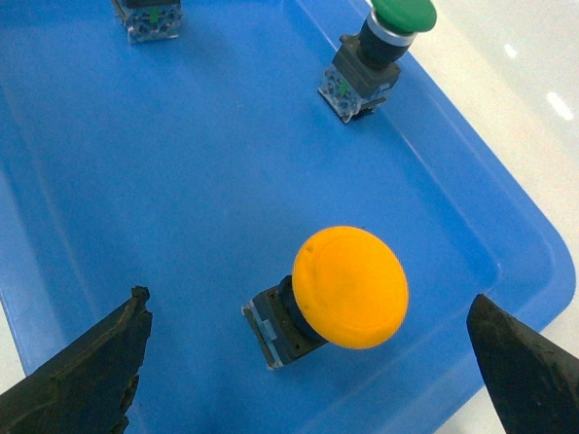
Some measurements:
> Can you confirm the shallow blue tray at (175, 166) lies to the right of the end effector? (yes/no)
No
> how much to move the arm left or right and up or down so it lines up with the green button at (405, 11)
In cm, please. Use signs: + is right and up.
[5.6, 6.5]
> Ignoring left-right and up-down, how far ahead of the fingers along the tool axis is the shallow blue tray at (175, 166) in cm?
11.3
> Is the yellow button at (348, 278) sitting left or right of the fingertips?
right
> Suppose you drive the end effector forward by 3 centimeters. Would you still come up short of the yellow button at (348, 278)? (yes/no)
No
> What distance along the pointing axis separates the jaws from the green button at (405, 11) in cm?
14.7
